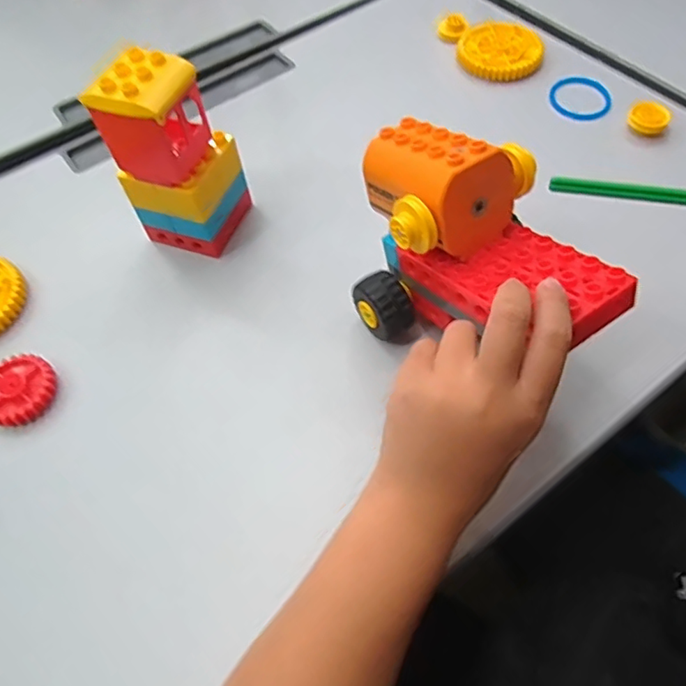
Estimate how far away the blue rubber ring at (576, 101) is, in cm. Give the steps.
Opposite edges: (548, 98), (612, 99)
True size ~ 6.0 cm
Size in pixels = sqrt((612 - 548)**2 + (99 - 98)**2) = 64 px
Focal length ~ 550 px
Distance from the camera = focal length * true size / size in pixels = 550 * 6.0 / 64 = 51.6 cm
